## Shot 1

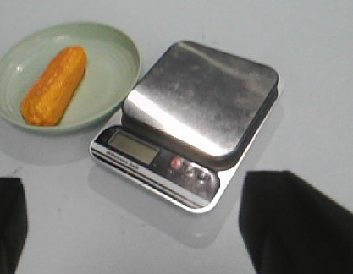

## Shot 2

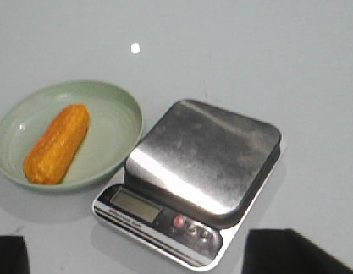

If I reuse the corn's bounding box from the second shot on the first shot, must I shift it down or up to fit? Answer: up
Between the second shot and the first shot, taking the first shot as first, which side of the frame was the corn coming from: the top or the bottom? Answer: the top
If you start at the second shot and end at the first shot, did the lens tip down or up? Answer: down
